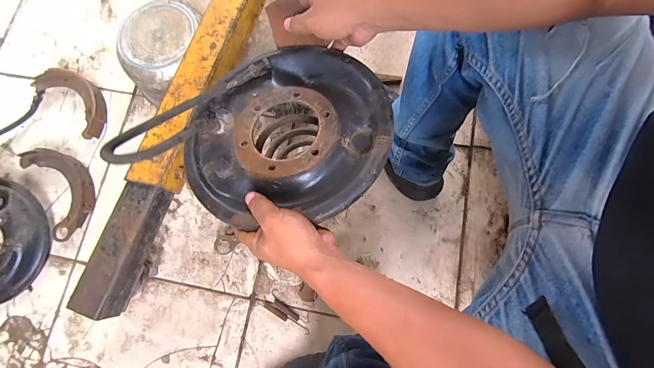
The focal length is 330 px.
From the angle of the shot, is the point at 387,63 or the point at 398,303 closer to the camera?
the point at 398,303

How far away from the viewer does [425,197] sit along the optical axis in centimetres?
68.5

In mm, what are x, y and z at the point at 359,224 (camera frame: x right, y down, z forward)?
(69, 86, 706)

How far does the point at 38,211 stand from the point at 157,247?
26.7 centimetres

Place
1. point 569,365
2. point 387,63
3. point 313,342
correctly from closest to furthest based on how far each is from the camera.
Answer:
point 569,365
point 313,342
point 387,63

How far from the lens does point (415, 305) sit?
284 millimetres

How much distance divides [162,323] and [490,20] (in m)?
0.76

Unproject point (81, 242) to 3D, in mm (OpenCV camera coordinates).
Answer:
(-535, 127, 721)

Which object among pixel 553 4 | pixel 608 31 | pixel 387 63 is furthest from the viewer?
pixel 387 63

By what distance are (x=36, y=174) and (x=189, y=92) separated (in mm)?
458

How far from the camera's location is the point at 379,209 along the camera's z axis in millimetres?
710

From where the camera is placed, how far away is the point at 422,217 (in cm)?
70.3

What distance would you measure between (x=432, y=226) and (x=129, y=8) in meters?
0.93

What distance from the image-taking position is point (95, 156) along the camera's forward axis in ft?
2.51

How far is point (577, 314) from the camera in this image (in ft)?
0.97

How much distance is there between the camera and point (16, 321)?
0.69 m

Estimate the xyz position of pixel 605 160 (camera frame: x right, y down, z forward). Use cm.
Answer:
(27.3, -2.3, 32.5)

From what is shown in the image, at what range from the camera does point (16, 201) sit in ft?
2.31

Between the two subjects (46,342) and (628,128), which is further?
(46,342)

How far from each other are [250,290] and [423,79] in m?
0.52

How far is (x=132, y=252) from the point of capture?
0.55 m

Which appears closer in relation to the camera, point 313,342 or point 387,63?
point 313,342

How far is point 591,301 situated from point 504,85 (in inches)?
8.92
